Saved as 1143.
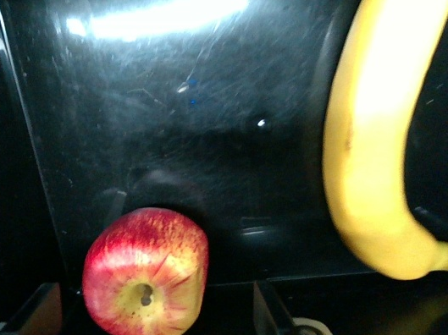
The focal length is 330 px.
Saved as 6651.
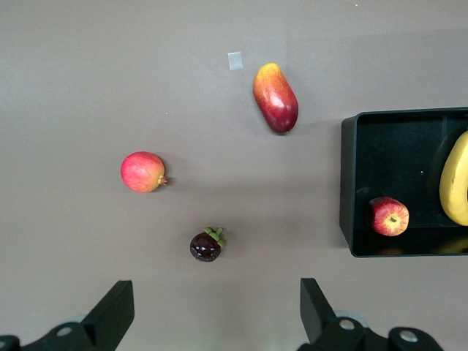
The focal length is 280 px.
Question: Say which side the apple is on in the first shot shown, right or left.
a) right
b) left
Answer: b) left

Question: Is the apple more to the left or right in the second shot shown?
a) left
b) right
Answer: b) right

